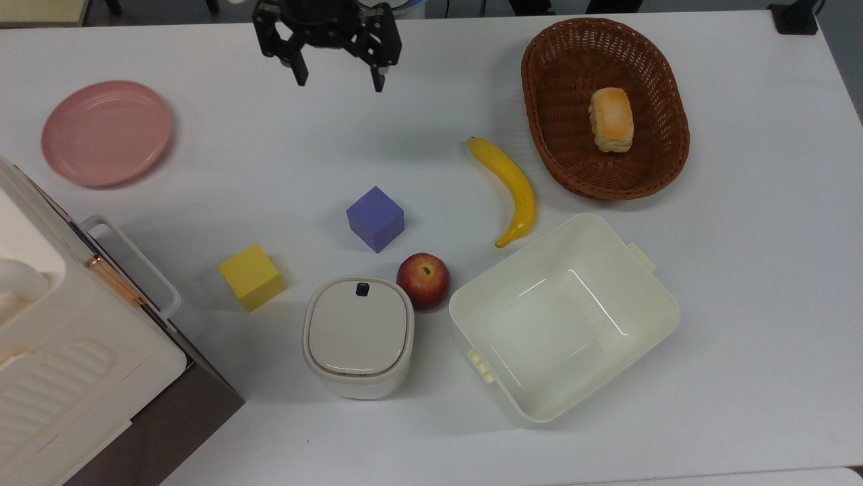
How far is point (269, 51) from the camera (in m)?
0.647
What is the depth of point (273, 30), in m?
0.635
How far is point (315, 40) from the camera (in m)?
0.623
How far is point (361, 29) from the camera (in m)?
0.629
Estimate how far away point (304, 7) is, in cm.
55.2
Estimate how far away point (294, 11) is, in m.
0.559
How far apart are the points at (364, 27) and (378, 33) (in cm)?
4.0
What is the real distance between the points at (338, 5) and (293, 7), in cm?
4.2
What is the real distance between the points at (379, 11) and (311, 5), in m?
0.071
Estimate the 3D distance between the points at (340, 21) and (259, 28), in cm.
9.1
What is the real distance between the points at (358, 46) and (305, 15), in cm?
7.1
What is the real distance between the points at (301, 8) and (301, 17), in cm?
1.1
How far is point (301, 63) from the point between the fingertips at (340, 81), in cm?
4.8
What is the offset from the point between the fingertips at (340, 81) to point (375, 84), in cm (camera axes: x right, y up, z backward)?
4.2, -1.0, 2.3
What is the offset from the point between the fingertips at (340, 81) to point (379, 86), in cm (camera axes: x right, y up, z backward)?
4.6, -1.0, 1.6
